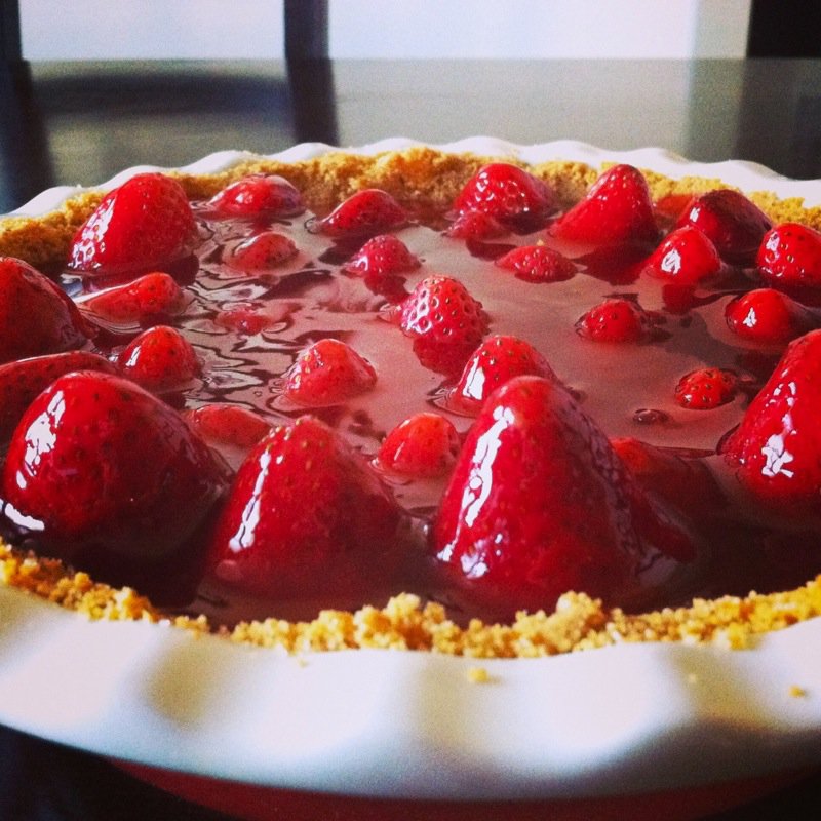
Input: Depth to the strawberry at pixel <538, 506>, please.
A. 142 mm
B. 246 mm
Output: B.
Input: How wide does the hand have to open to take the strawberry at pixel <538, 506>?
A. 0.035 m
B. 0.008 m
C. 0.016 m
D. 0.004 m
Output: A.
